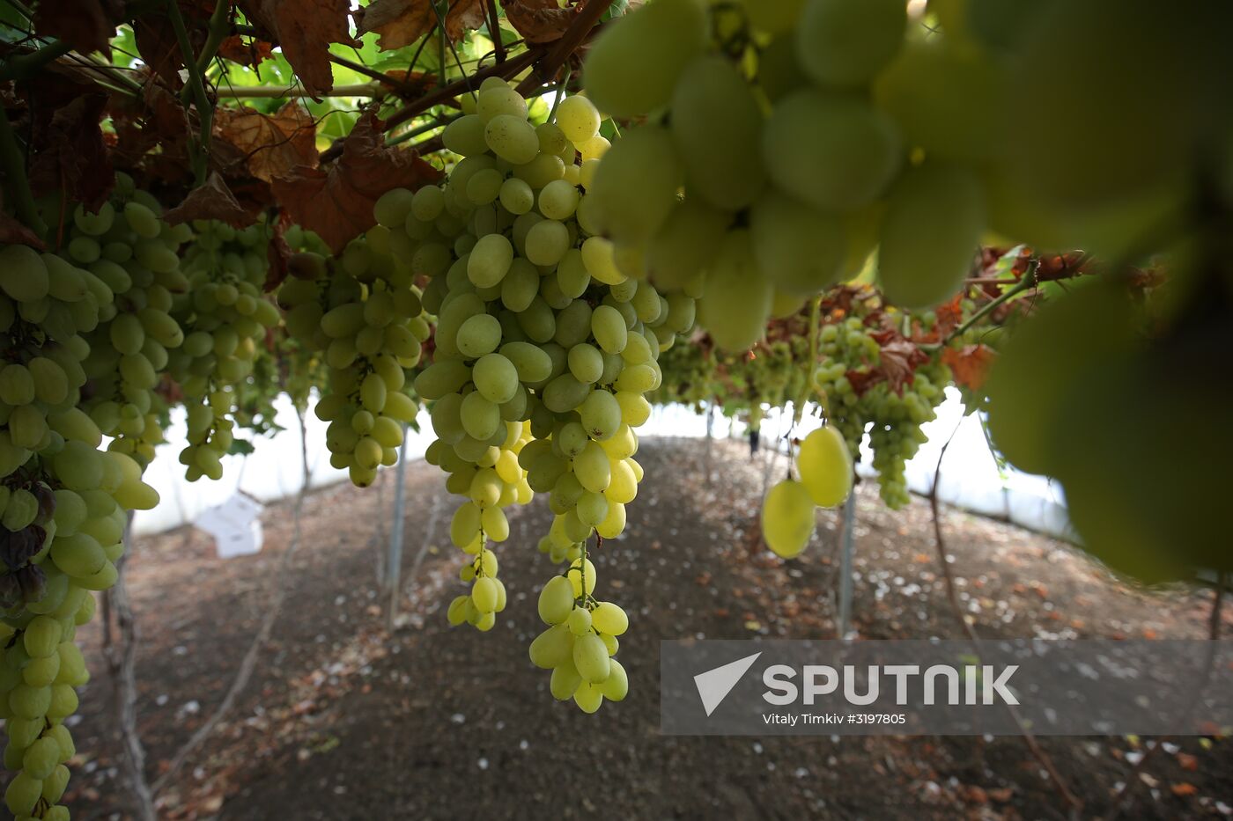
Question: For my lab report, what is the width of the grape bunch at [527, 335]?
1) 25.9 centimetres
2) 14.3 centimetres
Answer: 2

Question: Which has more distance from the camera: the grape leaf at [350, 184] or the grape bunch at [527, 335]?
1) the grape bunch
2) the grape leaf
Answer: 2

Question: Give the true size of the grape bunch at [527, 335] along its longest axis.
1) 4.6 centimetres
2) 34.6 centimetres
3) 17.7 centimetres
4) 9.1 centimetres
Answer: 2

